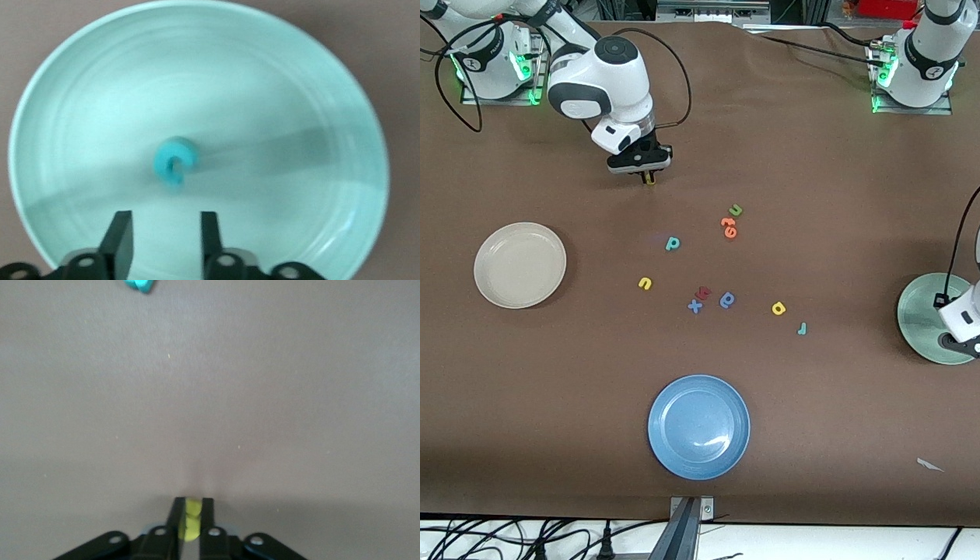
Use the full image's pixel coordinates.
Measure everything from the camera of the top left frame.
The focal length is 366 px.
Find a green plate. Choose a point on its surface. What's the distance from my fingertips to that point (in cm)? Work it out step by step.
Where the fingertips would meet: pixel (165, 232), depth ≈ 16.4 cm
Green plate: pixel (260, 99), depth ≈ 18.8 cm
Ahead = object depth - fingertip depth = 18.8 - 16.4 = 2.4 cm
Right of the fingertips ≈ 4.8 cm
Down from the fingertips ≈ -5.9 cm
Distance = sqrt(ahead^2 + right^2 + down^2) = sqrt(2.4^2 + 4.8^2 + (-5.9)^2) = 8.0 cm
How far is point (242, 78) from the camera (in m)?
0.186
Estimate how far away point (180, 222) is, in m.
0.216
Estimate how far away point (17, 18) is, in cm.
20.0
